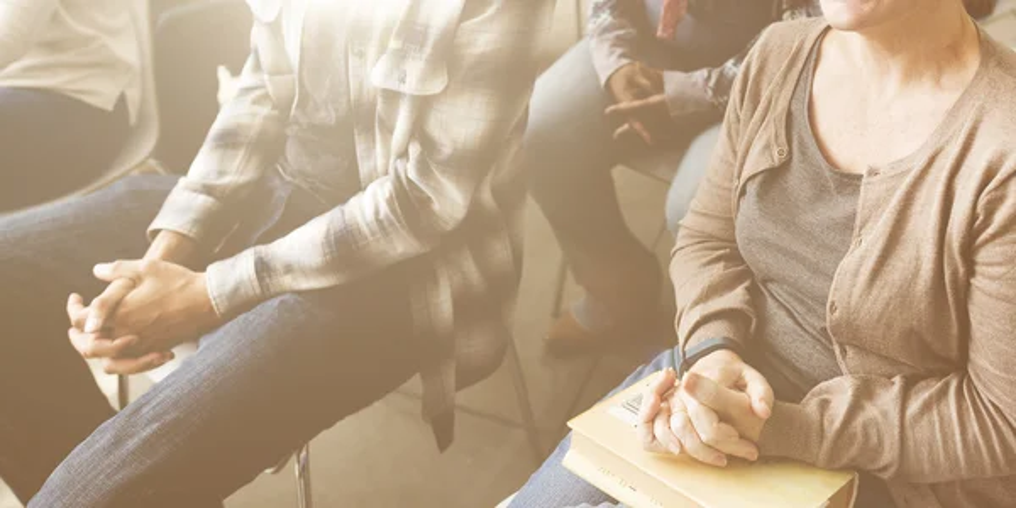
Q1. Work out whether the chair leg at pixel (524,403) or the shirt cuff at pixel (190,215) is the more distant one.
A1. The chair leg.

Q2. need distance the shirt cuff at pixel (190,215) to the chair leg at pixel (524,403)
A2. 0.48m.

